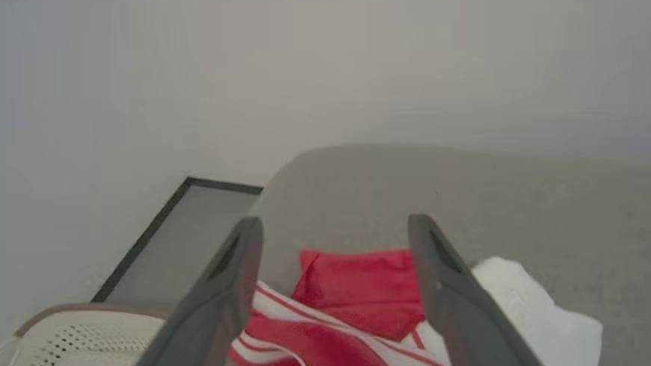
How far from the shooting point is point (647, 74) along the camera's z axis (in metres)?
0.386

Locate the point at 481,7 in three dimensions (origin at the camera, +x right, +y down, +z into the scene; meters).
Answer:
(0.174, -0.196, 0.394)

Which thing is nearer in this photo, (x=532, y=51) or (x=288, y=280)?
(x=288, y=280)

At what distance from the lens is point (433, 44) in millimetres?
444

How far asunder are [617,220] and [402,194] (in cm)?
19.0

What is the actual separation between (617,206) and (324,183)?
283 mm

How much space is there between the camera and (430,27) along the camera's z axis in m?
0.430

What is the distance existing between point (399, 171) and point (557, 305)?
193mm

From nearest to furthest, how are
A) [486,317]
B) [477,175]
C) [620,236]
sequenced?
[486,317]
[620,236]
[477,175]

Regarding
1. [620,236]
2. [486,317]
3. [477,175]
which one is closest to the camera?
[486,317]

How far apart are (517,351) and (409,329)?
185mm

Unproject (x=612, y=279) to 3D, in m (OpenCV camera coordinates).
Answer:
(0.219, 0.074, 0.272)

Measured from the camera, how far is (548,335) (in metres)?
0.230

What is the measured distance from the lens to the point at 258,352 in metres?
0.224

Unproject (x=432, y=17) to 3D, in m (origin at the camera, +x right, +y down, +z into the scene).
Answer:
(0.125, -0.195, 0.420)

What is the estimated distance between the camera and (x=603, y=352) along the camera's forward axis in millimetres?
239

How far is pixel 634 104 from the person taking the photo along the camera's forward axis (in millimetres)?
415

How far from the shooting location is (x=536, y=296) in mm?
232

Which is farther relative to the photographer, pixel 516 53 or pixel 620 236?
pixel 516 53

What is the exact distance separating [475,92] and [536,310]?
0.322 m

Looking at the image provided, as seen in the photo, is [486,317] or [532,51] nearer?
[486,317]

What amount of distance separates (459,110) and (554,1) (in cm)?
17.3

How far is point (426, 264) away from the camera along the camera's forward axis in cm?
9.0
